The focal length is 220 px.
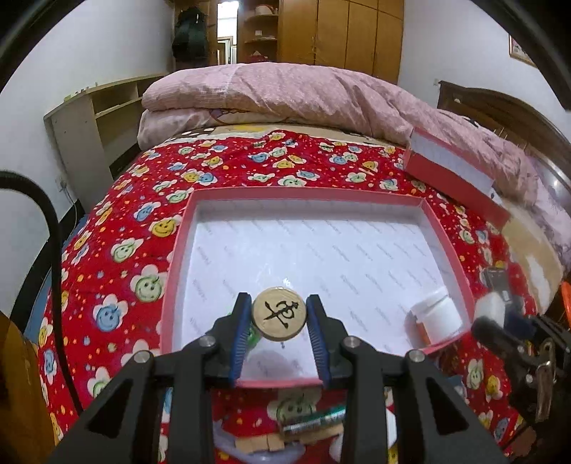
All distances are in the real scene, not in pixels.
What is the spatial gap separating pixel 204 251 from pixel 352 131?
2.128ft

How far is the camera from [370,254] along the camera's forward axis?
0.701 ft

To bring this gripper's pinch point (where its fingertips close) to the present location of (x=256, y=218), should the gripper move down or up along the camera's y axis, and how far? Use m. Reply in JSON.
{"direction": "up", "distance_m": 0.062}

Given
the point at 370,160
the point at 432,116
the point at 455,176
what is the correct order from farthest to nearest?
1. the point at 432,116
2. the point at 370,160
3. the point at 455,176

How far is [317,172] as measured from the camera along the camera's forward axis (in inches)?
13.28

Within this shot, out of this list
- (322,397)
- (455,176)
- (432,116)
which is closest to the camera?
(322,397)

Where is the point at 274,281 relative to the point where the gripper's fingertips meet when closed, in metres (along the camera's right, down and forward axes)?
(-0.001, -0.002, 0.060)

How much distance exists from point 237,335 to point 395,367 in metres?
0.066

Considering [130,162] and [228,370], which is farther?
[130,162]

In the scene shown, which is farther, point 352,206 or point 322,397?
point 352,206

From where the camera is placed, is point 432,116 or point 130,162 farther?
point 130,162

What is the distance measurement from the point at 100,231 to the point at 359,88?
2.537 ft

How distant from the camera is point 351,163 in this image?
0.390 m

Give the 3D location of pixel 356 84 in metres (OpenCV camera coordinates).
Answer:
(0.267, -0.535, 0.553)

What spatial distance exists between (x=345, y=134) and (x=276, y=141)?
0.968 feet

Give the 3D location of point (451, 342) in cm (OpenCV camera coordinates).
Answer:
(15.0, 8.4, 12.8)

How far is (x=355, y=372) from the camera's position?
62 millimetres

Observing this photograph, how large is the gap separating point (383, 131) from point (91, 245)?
782mm

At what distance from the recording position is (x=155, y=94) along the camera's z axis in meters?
0.509

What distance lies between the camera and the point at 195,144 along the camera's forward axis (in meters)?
0.435

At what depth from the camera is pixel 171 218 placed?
0.228 m

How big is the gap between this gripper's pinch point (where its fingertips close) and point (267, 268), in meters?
0.068

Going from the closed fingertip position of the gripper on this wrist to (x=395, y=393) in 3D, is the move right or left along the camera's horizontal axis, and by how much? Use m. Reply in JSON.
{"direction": "right", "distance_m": 0.047}

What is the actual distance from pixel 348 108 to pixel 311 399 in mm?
726

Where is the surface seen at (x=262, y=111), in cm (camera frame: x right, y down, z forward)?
(-4.3, -39.8, 56.9)

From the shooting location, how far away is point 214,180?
0.312 m

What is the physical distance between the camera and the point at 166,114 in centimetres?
56.1
